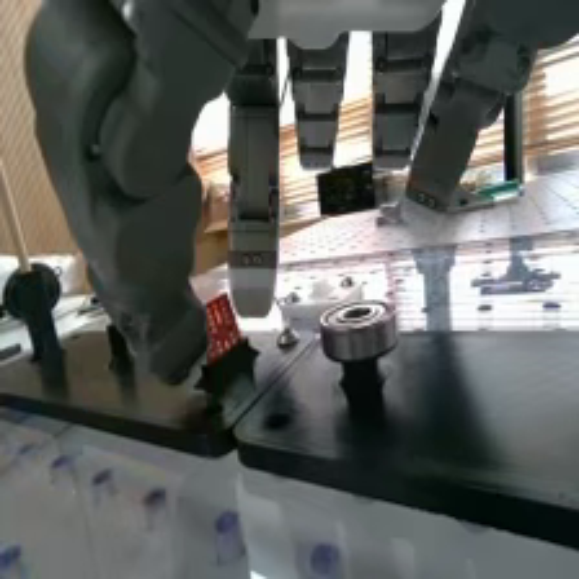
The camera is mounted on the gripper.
Along the camera's viewing axis, the spot at pixel (347, 179) is 2478 mm out.
Of the spot at pixel (169, 425) and the spot at pixel (34, 541), the lower depth value goes to the spot at pixel (34, 541).
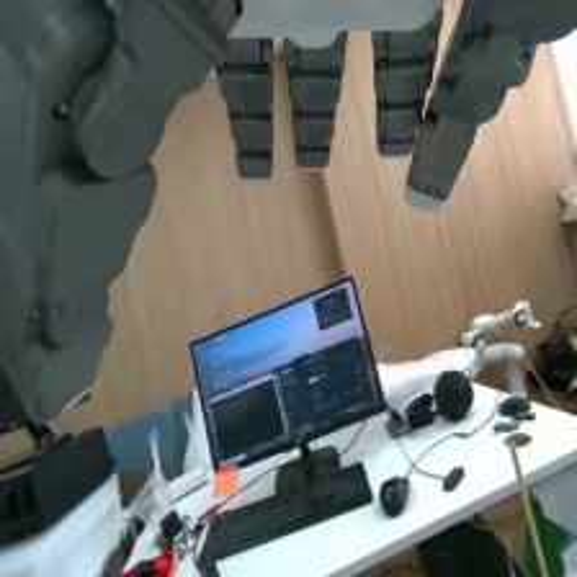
Along the camera's viewing axis, the spot at pixel (96, 392) is 2664 mm out.
Of the spot at pixel (209, 145) and the spot at pixel (323, 426), the lower depth value goes to the spot at pixel (323, 426).
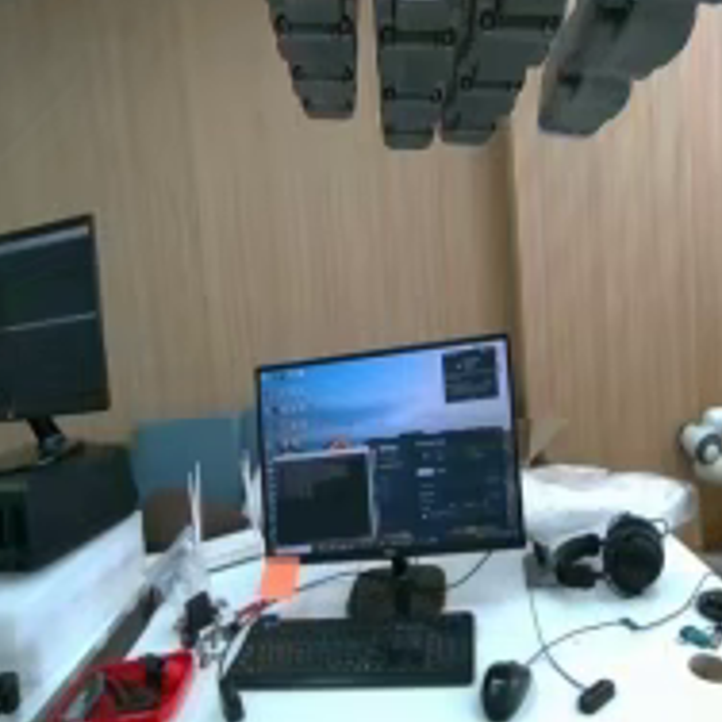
Along the camera's viewing axis, the spot at pixel (274, 597) is 1080 mm out.
Of the spot at pixel (17, 147) and the spot at pixel (71, 493), the lower depth value goes to the spot at pixel (71, 493).
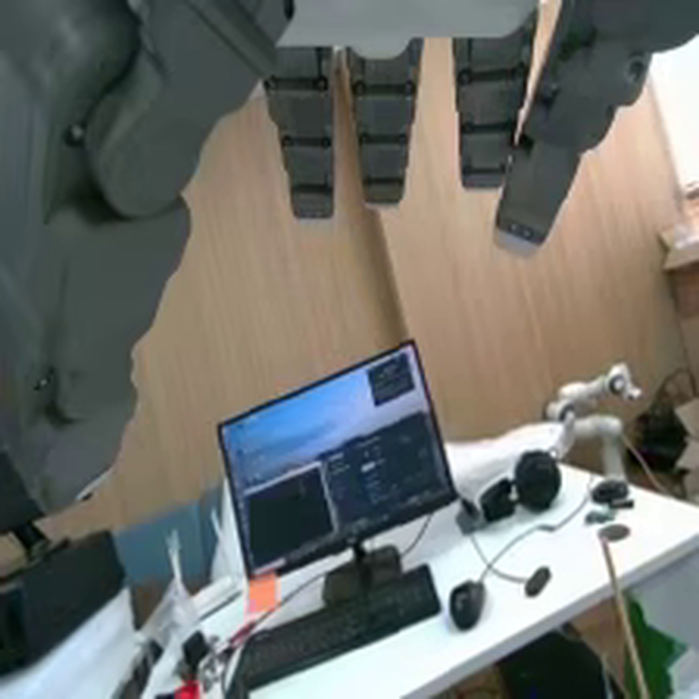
Along the camera's viewing axis, the spot at pixel (419, 332) is 2676 mm out.
Of the spot at pixel (628, 276) and the spot at pixel (553, 510), the lower depth value goes to the spot at pixel (553, 510).
